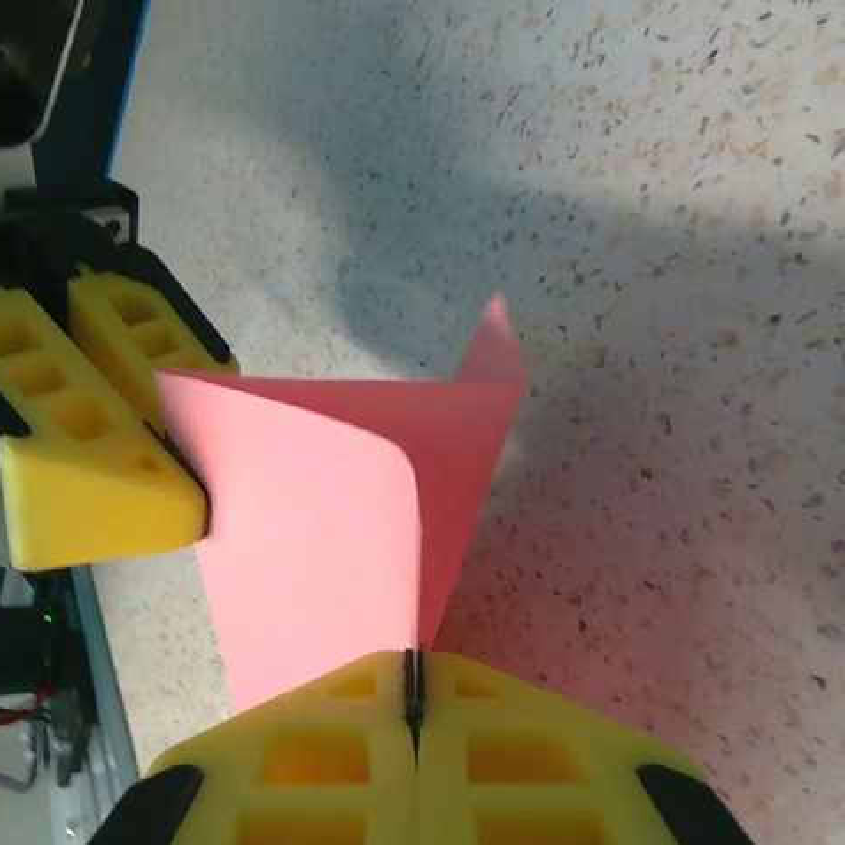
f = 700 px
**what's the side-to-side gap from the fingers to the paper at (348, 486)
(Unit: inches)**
Left 0.5 inches.

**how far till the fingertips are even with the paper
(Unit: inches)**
1.2 inches.

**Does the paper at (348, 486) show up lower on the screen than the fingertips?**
No.

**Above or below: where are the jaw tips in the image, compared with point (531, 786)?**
Above.

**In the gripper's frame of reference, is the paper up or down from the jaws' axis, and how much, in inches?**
Up 0.5 inches.

